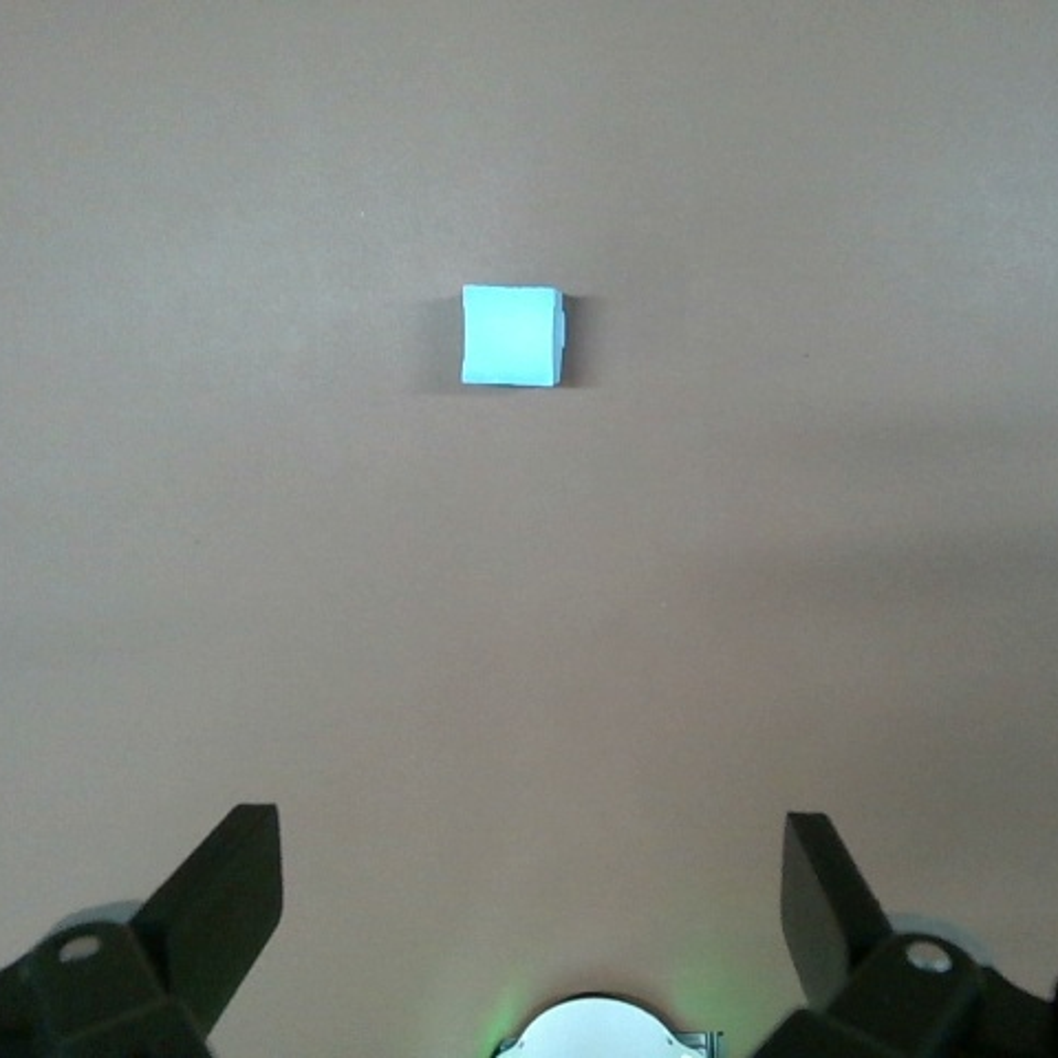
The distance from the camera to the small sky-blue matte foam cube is 53.9 cm.
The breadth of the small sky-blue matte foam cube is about 6.3 cm.
